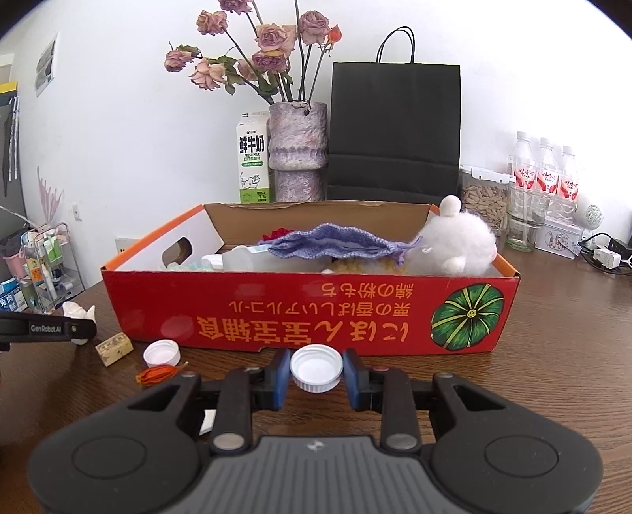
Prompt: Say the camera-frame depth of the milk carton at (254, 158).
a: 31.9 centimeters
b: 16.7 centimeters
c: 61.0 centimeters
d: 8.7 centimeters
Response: c

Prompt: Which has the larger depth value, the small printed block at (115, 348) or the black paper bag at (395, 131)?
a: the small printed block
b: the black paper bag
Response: b

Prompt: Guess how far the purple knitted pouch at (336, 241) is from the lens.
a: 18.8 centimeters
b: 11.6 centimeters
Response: a

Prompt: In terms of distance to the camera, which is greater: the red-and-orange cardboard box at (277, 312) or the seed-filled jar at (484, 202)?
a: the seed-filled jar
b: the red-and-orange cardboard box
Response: a

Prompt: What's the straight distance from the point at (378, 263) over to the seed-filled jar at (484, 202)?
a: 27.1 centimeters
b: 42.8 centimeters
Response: b

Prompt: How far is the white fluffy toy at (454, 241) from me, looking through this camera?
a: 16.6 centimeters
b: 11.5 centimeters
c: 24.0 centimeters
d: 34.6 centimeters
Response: a

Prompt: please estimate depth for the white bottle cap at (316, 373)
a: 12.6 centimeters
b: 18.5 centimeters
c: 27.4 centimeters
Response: a

